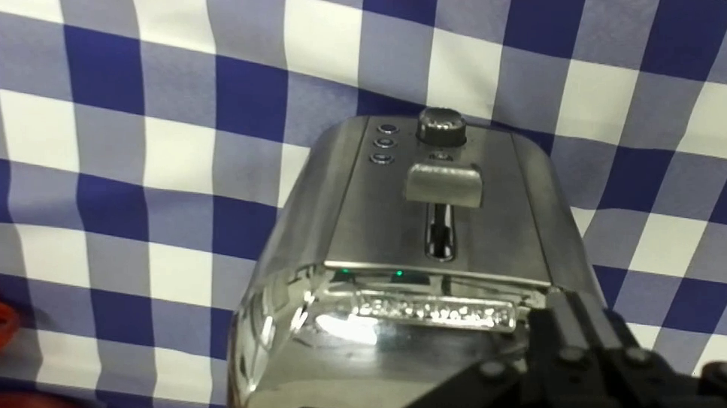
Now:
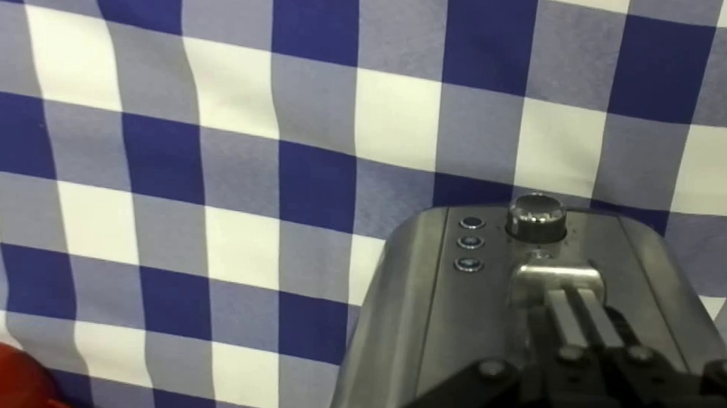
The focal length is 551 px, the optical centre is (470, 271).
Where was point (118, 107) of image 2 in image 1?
[59, 19]
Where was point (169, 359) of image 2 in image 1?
[107, 260]
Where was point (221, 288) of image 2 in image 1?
[157, 193]
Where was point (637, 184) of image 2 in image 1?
[527, 110]
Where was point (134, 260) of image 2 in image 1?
[75, 167]
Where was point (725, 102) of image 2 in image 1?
[598, 42]
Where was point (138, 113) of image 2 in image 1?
[80, 25]
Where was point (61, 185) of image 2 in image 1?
[2, 93]
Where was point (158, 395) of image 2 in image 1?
[95, 295]
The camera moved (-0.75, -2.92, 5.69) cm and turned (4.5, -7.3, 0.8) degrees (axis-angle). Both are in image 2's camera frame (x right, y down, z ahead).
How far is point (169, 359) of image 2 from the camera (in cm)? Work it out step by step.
Match in image 1: (107, 260)
Lens distortion: small
Without the rotation = (107, 260) rotated by (-4.5, 7.3, -0.8) degrees = (200, 307)
Parallax in y = 307 - 359 = -52 px
Pixels from centre = 307 - 271 = 36 px
Depth = (focal length * move down - pixels from centre * move ahead) / parallax = (551 * (-2.92) - 36 * 5.69) / (-52) = (-1608.92 - 204.84) / (-52) = -1813.76 / (-52) = 34.9 cm
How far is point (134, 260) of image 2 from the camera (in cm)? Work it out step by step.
Match in image 1: (75, 167)
Lens distortion: small
Without the rotation = (75, 167) rotated by (-4.5, 7.3, -0.8) degrees = (175, 222)
Parallax in x = 175 - 134 = 41 px
Pixels from centre = 175 - 470 = -295 px
Depth = (focal length * move right - pixels from centre * move ahead) / parallax = (551 * (-0.75) - (-295) * 5.69) / 41 = (-413.25 - (-1678.55)) / 41 = 1265.3 / 41 = 30.9 cm
